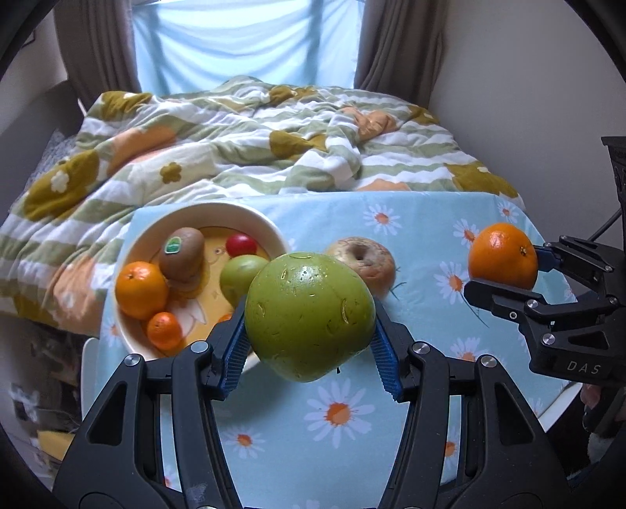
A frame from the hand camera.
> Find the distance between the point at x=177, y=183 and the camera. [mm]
About 579 mm from the camera.
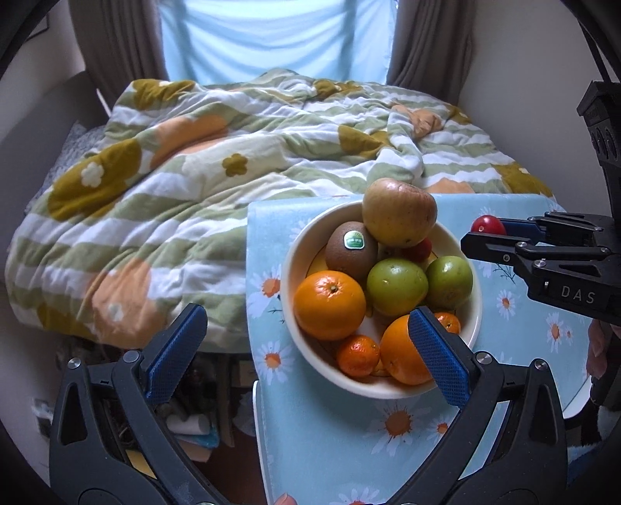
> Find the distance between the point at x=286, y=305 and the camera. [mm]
About 186 mm from the camera.
